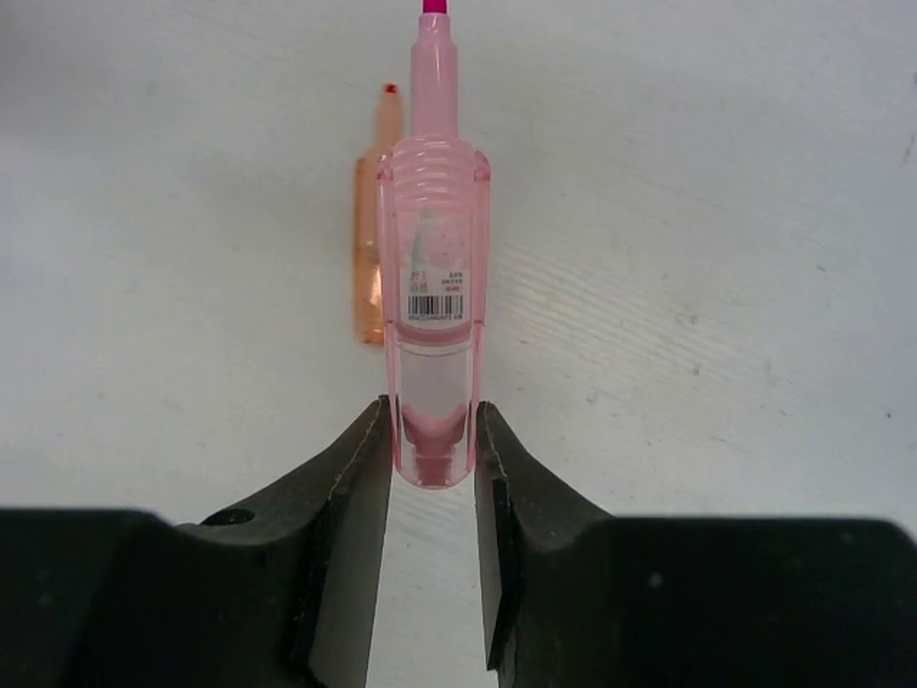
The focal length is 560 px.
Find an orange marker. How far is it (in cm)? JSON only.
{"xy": [390, 115], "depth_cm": 25.3}
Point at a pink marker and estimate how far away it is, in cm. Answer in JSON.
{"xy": [434, 178], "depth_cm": 12.6}
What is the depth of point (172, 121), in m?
0.270
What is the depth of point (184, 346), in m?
0.270
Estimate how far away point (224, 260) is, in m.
0.268
